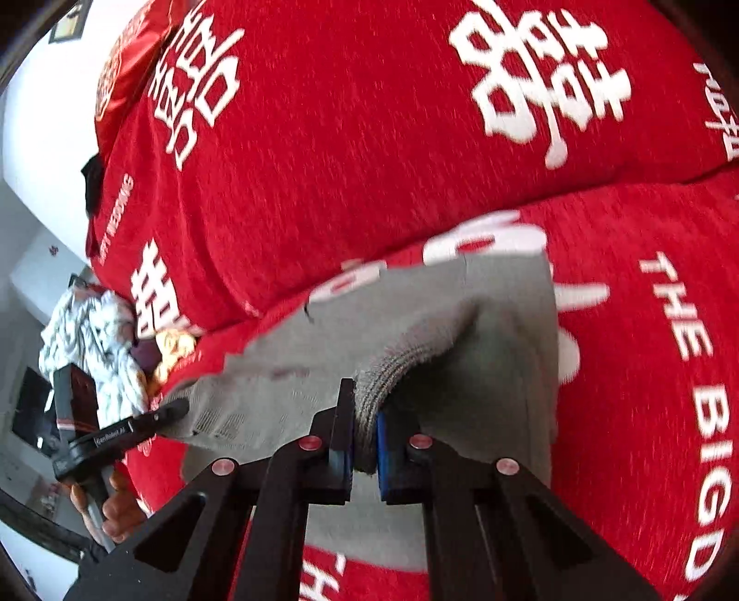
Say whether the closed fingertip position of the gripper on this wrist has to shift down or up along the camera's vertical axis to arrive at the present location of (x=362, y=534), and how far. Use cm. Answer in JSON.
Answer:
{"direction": "down", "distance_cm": 9.2}

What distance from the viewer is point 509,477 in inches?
2.36

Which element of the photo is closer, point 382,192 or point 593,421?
point 593,421

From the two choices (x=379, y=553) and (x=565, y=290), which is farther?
(x=565, y=290)

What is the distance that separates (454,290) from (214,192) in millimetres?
356

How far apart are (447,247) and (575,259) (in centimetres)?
14.4

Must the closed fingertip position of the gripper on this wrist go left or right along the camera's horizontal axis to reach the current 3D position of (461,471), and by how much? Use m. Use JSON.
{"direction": "right", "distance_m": 0.025}

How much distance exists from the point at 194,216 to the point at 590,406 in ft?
1.789

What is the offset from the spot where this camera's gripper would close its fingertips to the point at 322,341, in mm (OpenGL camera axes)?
(-47, 6, -195)

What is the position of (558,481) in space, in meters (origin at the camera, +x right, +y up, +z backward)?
(0.108, -0.092, -0.109)

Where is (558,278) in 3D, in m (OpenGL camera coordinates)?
(0.161, 0.030, -0.194)

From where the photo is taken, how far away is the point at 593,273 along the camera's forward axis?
17.2 cm

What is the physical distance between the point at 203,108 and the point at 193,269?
0.302 m

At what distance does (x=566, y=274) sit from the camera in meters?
0.190

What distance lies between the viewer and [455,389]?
0.146 m

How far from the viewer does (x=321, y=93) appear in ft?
0.738

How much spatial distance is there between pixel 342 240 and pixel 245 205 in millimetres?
143

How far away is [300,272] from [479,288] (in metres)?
0.271

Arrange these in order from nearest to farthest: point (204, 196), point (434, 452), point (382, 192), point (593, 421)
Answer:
point (434, 452) < point (593, 421) < point (382, 192) < point (204, 196)

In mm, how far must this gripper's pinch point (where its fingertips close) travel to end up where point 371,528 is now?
87

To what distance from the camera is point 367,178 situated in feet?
0.903

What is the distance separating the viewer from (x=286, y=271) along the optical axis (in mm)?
413

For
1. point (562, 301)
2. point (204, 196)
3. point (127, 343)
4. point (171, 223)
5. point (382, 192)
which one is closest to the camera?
point (562, 301)

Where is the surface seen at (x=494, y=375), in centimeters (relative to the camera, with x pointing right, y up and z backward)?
(7.2, -3.3, -14.1)

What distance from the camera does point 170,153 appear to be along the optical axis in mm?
344

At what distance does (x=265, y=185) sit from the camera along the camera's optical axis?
12.28 inches

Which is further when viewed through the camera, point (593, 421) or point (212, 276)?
point (212, 276)
